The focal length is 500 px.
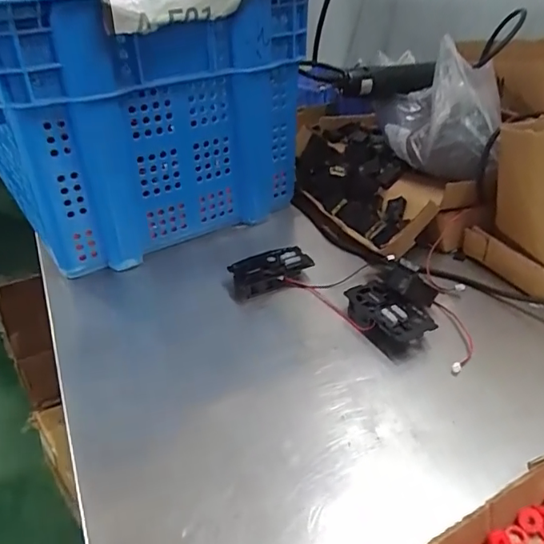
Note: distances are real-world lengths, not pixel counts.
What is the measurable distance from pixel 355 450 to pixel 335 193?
39.2cm

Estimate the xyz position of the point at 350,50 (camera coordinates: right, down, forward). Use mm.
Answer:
(151, -430, 973)

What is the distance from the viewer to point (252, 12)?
479 millimetres

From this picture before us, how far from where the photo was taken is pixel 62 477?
3.395 feet

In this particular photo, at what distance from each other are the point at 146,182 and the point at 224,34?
198mm

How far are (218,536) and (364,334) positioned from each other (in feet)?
0.804

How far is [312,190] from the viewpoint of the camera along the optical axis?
2.402ft

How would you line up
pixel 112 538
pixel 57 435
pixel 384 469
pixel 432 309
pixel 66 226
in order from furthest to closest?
pixel 57 435, pixel 66 226, pixel 432 309, pixel 384 469, pixel 112 538

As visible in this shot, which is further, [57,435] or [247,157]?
[57,435]

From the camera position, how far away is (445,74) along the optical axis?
560 millimetres

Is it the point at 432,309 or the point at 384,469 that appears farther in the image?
the point at 432,309

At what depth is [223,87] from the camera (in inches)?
22.52

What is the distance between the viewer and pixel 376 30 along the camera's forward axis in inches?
37.50

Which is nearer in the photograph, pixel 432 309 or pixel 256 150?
pixel 432 309

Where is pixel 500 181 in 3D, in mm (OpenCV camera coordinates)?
(259, -103, 571)

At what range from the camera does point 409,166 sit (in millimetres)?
665

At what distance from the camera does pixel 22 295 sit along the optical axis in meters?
1.058

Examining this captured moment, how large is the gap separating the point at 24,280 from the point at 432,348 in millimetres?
883

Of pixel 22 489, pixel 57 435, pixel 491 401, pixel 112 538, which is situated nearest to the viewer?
pixel 112 538

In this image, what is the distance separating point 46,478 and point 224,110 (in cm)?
118.9

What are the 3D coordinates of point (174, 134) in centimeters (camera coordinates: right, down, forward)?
(-11.4, -16.2, 58.9)

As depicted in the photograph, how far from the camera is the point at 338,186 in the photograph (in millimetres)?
707

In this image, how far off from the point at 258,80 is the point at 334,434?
401 mm
